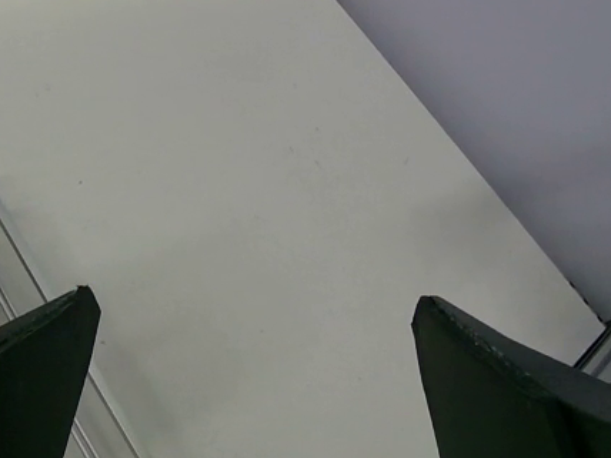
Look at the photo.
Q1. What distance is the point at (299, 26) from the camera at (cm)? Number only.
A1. 82.7

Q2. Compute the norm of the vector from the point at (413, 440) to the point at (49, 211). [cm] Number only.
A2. 40.1

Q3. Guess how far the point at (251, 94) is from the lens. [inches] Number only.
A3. 27.5

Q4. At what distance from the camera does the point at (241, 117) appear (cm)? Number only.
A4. 66.8

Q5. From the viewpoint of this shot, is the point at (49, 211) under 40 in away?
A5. Yes.

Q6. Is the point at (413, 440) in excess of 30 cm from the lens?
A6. Yes.

